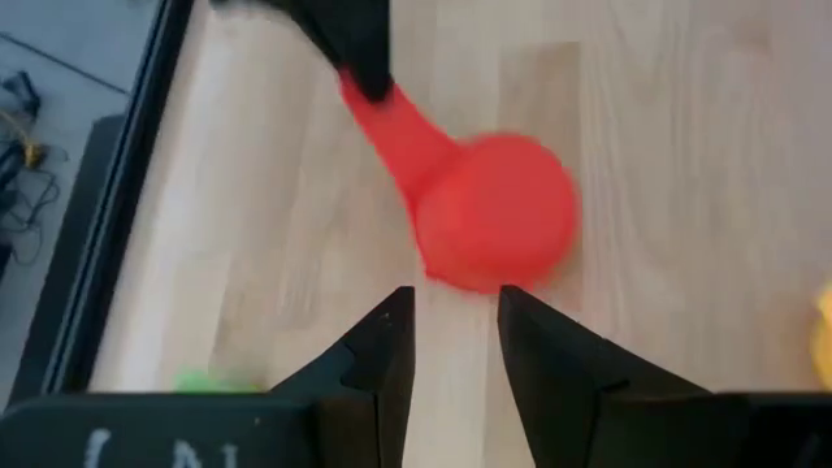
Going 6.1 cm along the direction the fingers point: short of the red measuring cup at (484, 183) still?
Yep
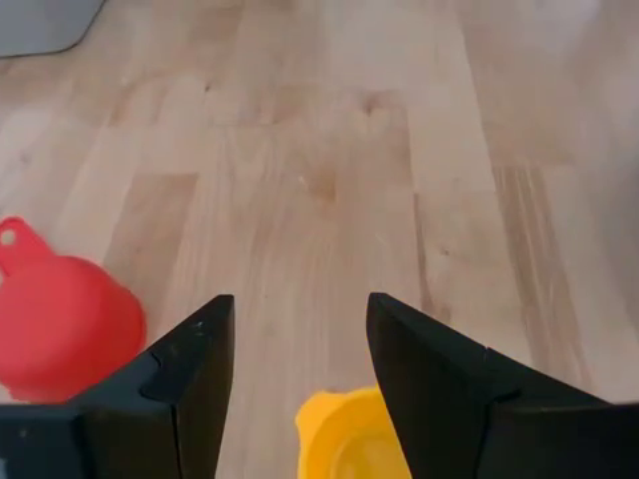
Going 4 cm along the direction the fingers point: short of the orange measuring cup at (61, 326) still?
Yep
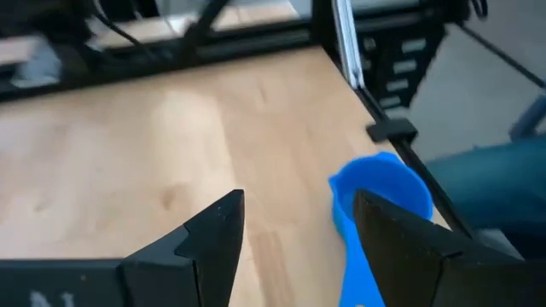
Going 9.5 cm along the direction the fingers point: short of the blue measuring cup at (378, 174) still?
Yep
